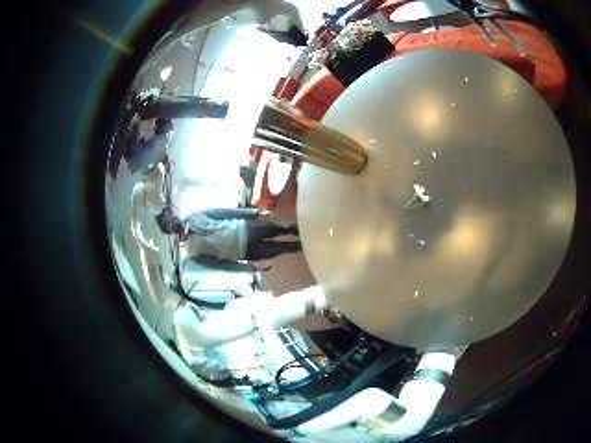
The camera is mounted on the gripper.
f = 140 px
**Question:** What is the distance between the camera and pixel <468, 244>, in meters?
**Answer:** 0.200

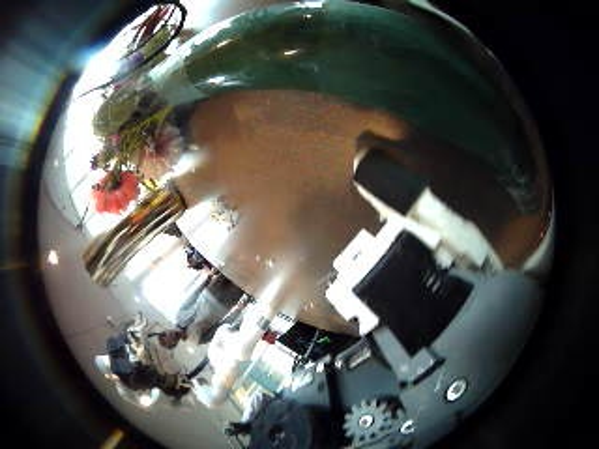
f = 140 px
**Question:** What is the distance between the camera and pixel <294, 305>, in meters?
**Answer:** 0.277

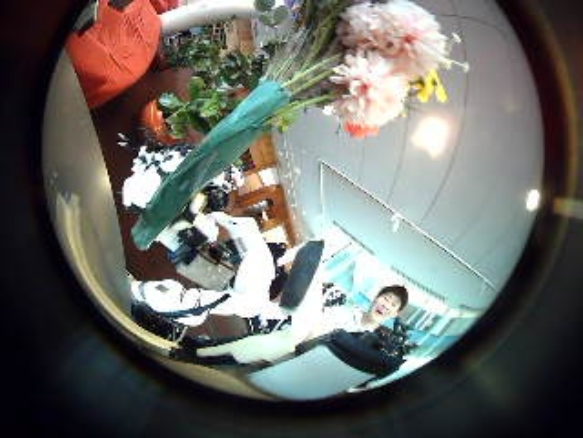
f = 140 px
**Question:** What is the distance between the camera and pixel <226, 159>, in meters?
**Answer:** 0.109

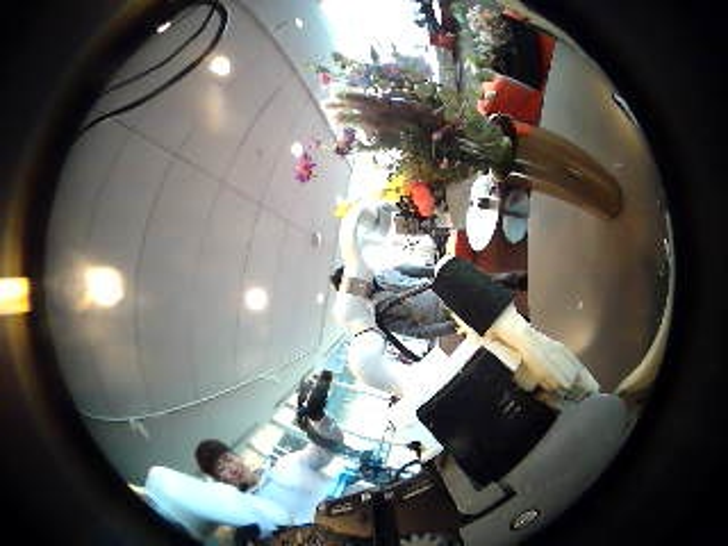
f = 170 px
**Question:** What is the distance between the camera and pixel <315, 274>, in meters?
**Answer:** 3.394

